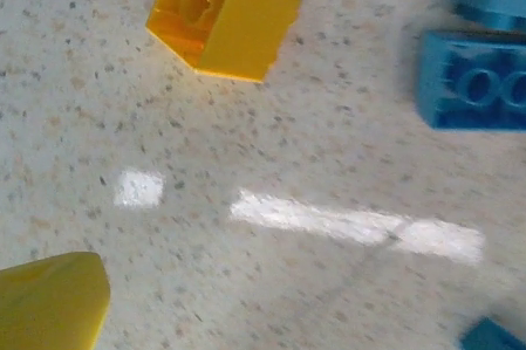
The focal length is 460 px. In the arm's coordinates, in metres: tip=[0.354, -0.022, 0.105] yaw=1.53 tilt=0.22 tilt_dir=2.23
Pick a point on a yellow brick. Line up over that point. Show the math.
Yellow brick: at (223, 12)
Where the gripper would land: (293, 129)
Offset right in the image ≈ -0.021 m
Offset up in the image ≈ 0.049 m
Image right, in the arm's axes = (cos(yaw), sin(yaw)) = (cos(1.53), sin(1.53)) = (0.041, 0.999)
Image up, in the arm's axes = (-sin(yaw), cos(yaw)) = (-0.999, 0.041)
Move = offset right × image right + offset up × image up = -0.021 × (0.041, 0.999) + 0.049 × (-0.999, 0.041) = (-0.050, -0.019) m
New position = tip + move = (0.354, -0.022) + (-0.050, -0.019) = (0.304, -0.041) m
Length of the move = √((-0.050)² + (-0.019)²) = 0.053 m
Lined up before the move (within 0.02 m)? 0.053 ≥ 0.02, so no
